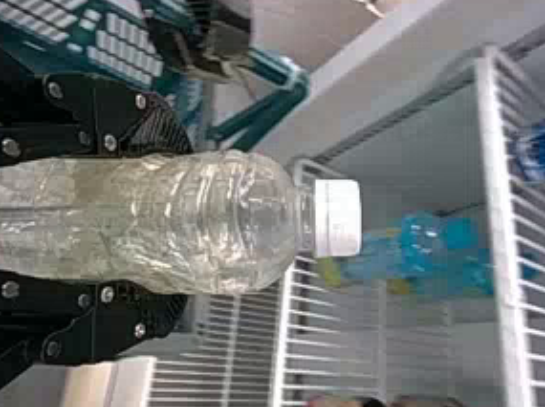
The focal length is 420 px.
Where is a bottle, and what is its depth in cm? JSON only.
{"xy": [194, 222], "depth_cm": 13.7}
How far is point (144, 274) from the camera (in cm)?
14.3
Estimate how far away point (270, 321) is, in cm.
105.1
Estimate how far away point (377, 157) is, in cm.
57.5
